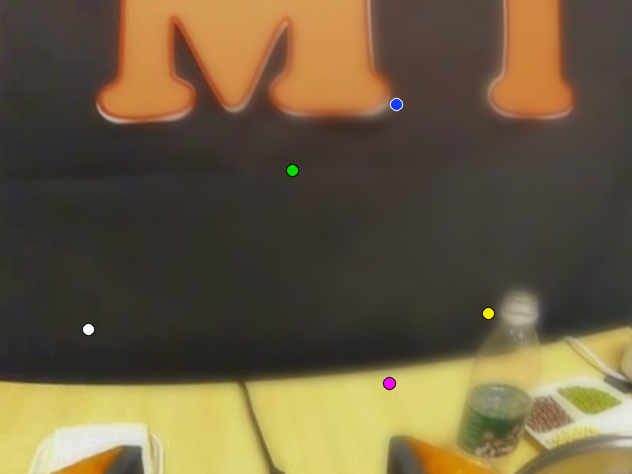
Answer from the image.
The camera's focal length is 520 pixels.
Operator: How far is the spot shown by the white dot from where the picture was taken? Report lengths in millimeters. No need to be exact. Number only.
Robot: 620
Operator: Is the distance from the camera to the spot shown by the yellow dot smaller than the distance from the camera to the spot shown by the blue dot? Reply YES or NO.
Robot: NO
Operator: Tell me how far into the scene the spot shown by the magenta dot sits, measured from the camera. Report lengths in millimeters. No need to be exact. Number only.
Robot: 605
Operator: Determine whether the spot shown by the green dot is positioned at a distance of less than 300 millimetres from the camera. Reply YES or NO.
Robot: NO
